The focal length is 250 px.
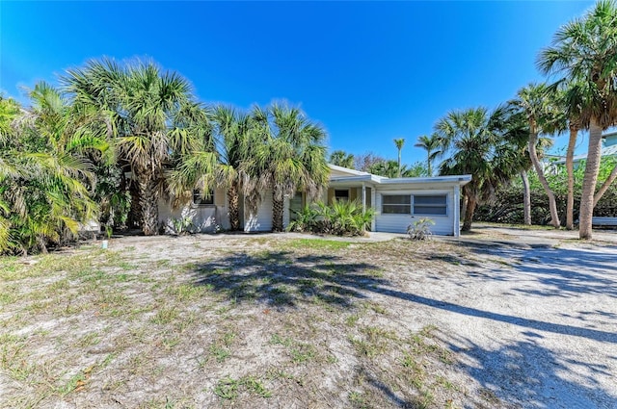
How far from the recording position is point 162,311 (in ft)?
10.7

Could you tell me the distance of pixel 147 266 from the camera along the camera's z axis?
5449mm

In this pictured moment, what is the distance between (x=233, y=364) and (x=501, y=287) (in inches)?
179

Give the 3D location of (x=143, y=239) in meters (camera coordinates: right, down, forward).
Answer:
(-5.94, 1.25, 9.14)

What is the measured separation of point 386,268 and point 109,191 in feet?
32.6

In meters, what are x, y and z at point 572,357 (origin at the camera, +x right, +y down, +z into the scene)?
(2.47, 1.44, 2.38)

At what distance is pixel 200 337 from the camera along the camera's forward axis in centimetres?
266

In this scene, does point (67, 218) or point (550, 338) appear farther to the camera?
point (67, 218)

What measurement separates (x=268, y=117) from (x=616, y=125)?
513 inches

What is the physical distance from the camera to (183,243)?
827cm

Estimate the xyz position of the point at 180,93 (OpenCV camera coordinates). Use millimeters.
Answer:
(-4633, -4021, 9234)

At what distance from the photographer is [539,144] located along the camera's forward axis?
44.6 feet

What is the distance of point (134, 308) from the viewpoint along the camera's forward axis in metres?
3.34

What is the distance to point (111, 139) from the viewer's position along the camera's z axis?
25.9 ft

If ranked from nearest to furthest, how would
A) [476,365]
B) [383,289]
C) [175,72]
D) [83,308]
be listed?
[476,365] → [83,308] → [383,289] → [175,72]

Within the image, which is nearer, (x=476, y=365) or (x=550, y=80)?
(x=476, y=365)

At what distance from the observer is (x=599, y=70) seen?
8984mm

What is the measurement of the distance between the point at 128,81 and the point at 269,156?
5316 mm

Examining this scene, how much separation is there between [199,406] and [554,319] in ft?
13.4

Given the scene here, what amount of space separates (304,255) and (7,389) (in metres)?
5.31

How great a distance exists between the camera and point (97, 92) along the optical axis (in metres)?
8.45

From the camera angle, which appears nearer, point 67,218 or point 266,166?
point 67,218

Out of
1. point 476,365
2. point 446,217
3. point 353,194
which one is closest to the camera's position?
point 476,365
